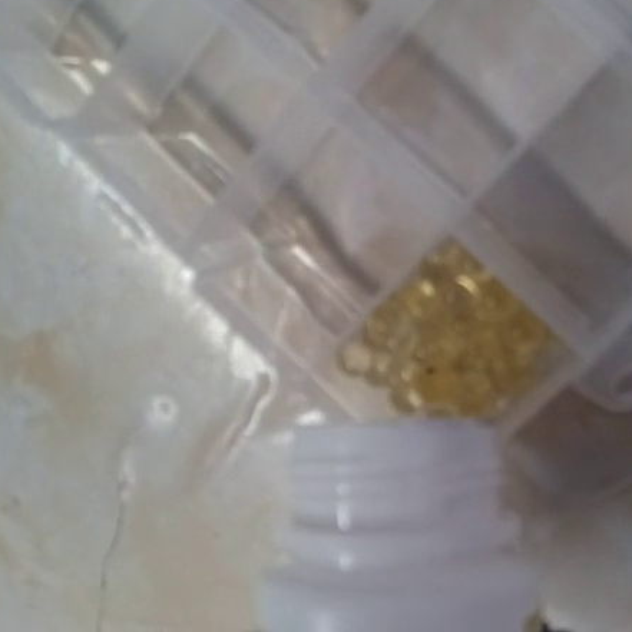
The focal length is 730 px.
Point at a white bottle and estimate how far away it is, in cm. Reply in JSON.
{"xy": [400, 539], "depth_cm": 7.1}
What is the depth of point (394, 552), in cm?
7.0
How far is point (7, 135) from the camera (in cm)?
12.8
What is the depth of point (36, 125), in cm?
12.6
